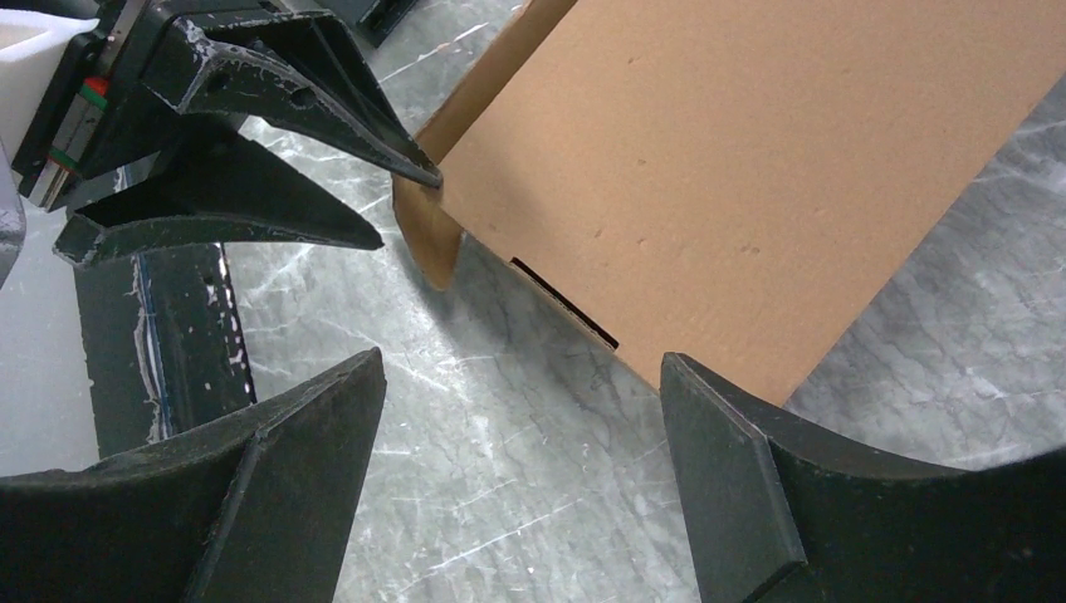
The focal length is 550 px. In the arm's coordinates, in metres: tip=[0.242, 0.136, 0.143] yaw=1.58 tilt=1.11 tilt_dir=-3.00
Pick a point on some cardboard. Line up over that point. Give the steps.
Cardboard: at (708, 157)
Going straight down, the gripper lands at: (598, 394)
Error right in the image ≈ 0.058 m
Error up in the image ≈ 0.091 m
Image right, in the arm's axes = (cos(yaw), sin(yaw)) = (cos(1.58), sin(1.58)) = (-0.009, 1.000)
Image up, in the arm's axes = (-sin(yaw), cos(yaw)) = (-1.000, -0.009)
Move = error right × image right + error up × image up = 0.058 × (-0.009, 1.000) + 0.091 × (-1.000, -0.009) = (-0.092, 0.057) m
New position = tip + move = (0.242, 0.136) + (-0.092, 0.057) = (0.150, 0.193) m
Length of the move = √((-0.092)² + 0.057²) = 0.108 m
Lined up before moving (within 0.02 m)? 0.108 ≥ 0.02, so no
